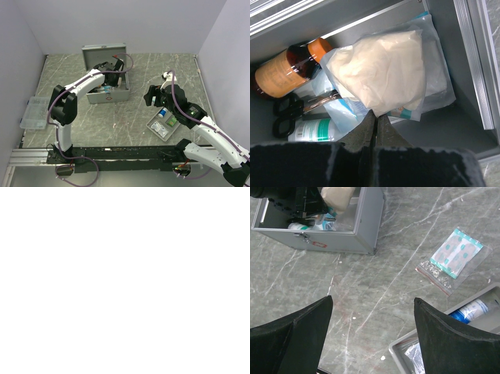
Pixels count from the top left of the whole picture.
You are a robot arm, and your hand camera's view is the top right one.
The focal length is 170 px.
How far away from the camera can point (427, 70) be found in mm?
227

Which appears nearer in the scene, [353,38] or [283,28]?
[283,28]

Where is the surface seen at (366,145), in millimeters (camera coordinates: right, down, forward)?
(-3, 23, 74)

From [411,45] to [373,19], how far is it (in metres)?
0.106

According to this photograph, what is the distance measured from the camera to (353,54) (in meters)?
0.130

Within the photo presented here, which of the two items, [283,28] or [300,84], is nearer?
[283,28]

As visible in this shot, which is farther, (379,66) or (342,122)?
(342,122)

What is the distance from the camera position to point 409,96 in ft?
0.445

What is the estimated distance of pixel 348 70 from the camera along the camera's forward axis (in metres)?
0.132

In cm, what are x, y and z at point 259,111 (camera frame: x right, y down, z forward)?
(-14.5, 2.2, 22.1)

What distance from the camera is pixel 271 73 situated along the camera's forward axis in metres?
0.198

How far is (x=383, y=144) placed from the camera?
2.98 inches

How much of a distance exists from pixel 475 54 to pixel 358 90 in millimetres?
89

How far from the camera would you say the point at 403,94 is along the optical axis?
0.437ft

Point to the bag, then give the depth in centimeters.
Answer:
(385,74), 12.7 centimeters

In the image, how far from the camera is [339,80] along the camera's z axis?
0.137m

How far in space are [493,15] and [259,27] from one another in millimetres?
243

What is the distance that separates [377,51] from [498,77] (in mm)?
86
